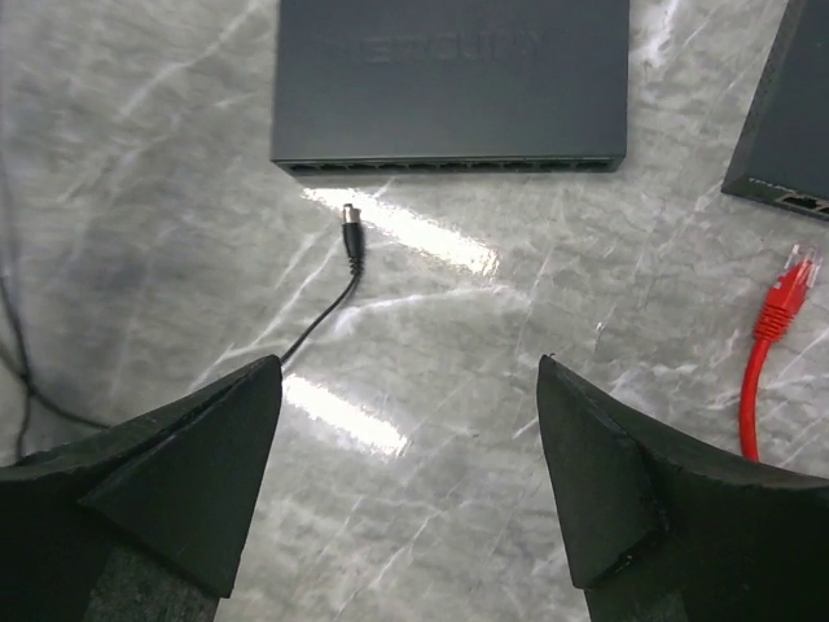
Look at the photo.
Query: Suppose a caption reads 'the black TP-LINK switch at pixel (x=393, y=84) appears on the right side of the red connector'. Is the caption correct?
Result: no
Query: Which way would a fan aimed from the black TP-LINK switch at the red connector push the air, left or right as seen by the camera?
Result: right
